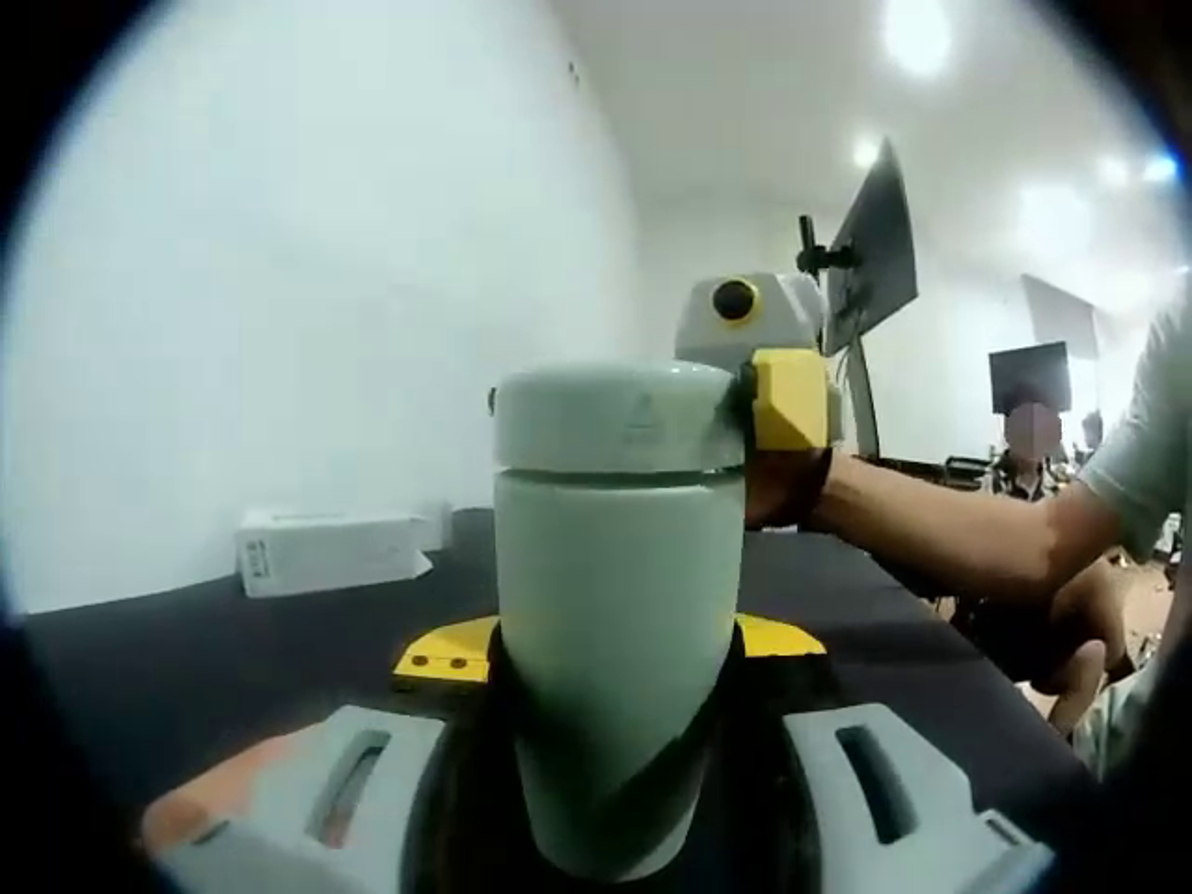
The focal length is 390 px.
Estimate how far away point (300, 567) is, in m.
0.259
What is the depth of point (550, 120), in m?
0.919
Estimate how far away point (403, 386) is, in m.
0.546
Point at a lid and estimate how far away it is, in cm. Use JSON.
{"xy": [621, 419], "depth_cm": 6.8}
